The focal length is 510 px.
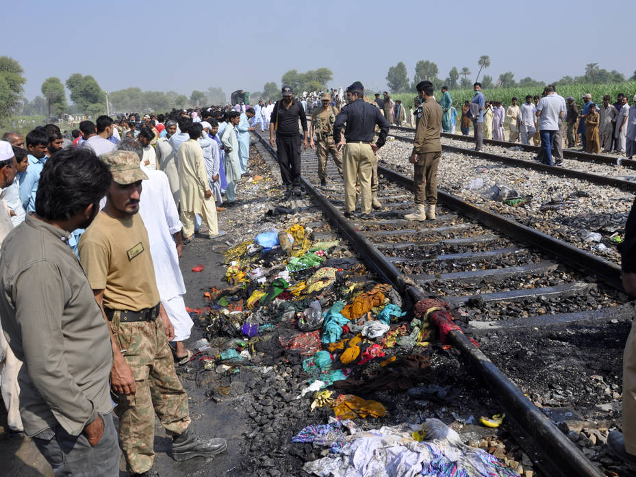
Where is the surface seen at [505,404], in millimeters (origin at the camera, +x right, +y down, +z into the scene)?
(1202, 1066, 3277)

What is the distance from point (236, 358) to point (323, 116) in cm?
724

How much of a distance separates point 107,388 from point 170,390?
0.88 metres

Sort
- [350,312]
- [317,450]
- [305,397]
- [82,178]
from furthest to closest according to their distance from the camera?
[350,312] > [305,397] > [317,450] > [82,178]

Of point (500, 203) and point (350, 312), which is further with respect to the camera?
point (500, 203)

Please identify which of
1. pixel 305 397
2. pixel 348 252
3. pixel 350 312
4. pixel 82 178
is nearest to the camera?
pixel 82 178

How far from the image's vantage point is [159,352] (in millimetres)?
3120

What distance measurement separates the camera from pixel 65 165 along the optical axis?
2.16 metres

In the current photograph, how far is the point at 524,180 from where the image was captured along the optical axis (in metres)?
11.6

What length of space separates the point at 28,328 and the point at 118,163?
3.86 ft

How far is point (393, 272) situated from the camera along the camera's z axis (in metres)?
5.66

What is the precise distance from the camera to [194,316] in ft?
19.6

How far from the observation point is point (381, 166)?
46.8ft

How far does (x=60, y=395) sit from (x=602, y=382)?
11.3ft

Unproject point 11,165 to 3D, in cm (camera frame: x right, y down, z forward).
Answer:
(-248, -59, 412)

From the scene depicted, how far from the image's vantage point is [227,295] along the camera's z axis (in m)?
6.56

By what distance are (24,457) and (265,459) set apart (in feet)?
6.33

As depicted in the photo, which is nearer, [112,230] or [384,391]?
[112,230]

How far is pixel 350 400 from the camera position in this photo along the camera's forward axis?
3.69m

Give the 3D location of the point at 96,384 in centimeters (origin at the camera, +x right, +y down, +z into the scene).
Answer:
(-100, 66, 229)

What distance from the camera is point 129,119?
18.4 m

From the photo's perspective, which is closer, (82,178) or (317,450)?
(82,178)

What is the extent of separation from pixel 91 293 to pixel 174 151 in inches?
294
